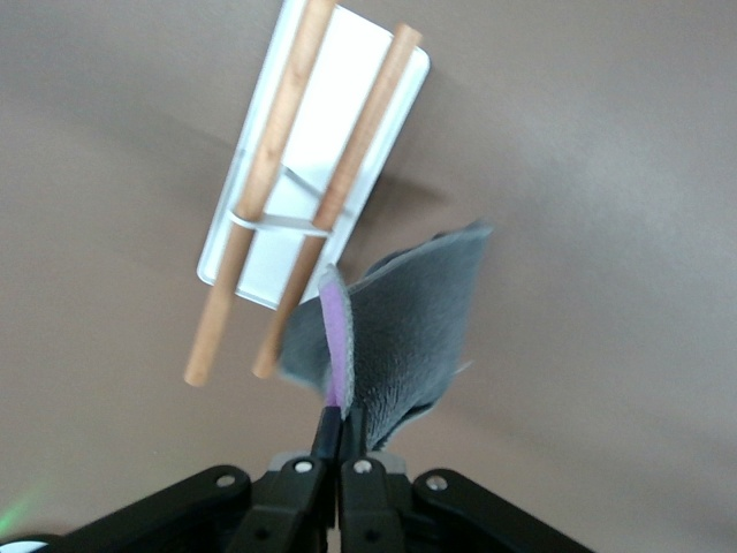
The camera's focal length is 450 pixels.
Question: Find the towel and give the pixel.
Answer: (397, 340)

Question: Find the depth of the surface at (447, 471). A rough figure will do. Say it as you would aloud.
Answer: eleven centimetres

